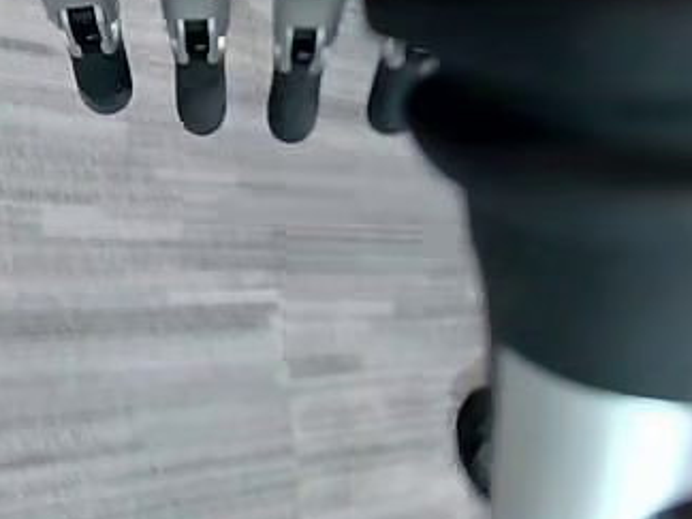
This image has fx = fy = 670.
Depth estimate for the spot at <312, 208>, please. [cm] 79.3 centimeters.
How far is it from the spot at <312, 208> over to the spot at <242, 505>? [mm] 335 millimeters.
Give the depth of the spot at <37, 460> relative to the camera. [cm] 57.8 centimeters.
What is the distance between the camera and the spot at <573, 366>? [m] 0.064 meters.
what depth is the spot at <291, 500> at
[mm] 712 millimeters.
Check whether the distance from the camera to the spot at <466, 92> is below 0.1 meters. Yes.
